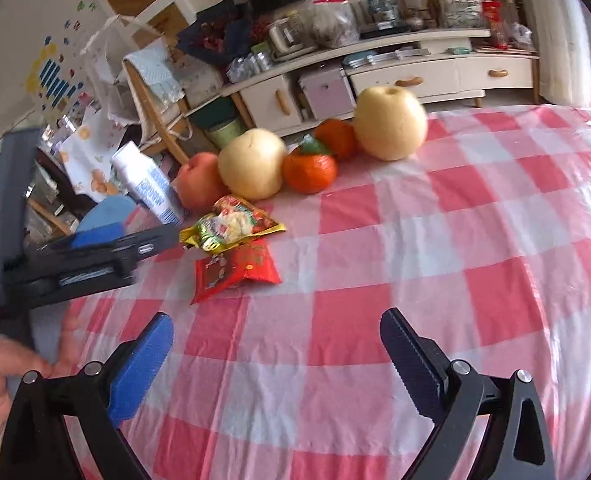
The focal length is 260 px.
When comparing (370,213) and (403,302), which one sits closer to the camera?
(403,302)

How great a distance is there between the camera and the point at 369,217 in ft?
0.718

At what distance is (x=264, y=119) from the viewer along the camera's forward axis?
1.263 m

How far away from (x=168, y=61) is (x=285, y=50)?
0.694 m

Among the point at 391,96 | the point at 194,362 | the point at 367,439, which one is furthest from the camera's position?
the point at 391,96

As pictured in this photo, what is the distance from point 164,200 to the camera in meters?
0.309

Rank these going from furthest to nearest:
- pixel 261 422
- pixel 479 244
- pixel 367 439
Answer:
pixel 479 244, pixel 261 422, pixel 367 439

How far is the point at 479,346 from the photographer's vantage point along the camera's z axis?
0.381ft

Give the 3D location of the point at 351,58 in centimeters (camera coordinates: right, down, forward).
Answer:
(29.1, -87.7, 100.8)

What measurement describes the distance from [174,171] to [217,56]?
101.2cm

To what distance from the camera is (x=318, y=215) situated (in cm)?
24.5

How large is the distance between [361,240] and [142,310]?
0.243 m

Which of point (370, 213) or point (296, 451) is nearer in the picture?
point (296, 451)

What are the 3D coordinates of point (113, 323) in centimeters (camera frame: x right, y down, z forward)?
(-22.6, 10.5, 25.3)

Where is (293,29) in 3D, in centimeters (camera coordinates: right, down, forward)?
(1.2, -104.0, 97.1)

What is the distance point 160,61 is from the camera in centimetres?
101.9

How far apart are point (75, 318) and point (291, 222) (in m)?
0.387

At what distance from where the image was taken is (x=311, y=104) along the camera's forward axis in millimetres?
1129

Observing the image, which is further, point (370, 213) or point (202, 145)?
point (202, 145)

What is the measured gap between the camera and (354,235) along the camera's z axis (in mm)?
212

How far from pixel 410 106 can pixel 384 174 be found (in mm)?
76

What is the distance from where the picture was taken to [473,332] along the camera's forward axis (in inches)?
4.88

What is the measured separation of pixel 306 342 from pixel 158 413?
0.461ft
